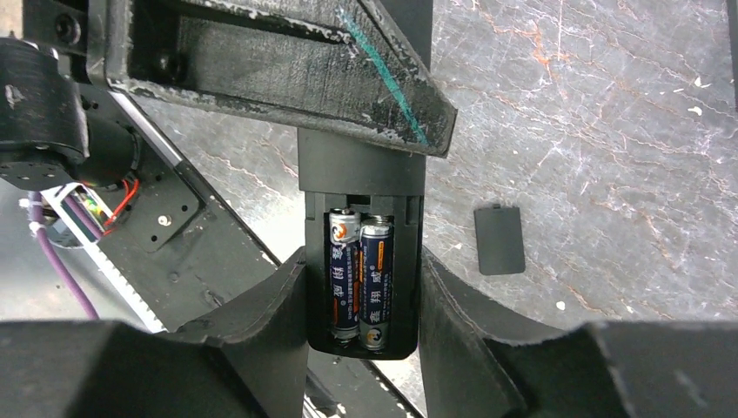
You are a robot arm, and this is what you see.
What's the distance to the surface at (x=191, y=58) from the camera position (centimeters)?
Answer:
9.6 centimeters
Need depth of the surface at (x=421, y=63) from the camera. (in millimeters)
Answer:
95 millimeters
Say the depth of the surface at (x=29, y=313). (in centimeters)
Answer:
35.9 centimeters
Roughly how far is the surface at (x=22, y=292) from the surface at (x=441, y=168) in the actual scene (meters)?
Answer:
0.419 meters
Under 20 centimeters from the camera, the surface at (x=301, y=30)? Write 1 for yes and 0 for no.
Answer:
1
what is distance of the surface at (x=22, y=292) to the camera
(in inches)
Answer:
14.2 inches
